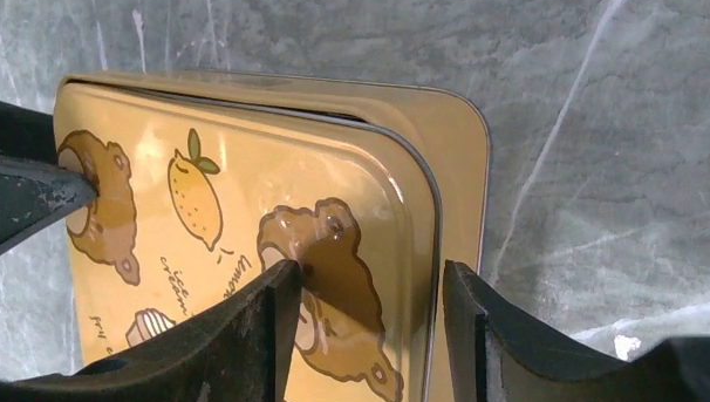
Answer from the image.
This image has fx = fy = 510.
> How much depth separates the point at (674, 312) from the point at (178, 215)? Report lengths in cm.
3.3
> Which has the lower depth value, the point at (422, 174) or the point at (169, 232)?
point at (422, 174)
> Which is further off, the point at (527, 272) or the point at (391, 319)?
point at (527, 272)
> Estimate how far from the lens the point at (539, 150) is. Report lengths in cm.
16.6
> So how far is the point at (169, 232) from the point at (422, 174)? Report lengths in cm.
10.7
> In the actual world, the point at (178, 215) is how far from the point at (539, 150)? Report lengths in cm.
12.7
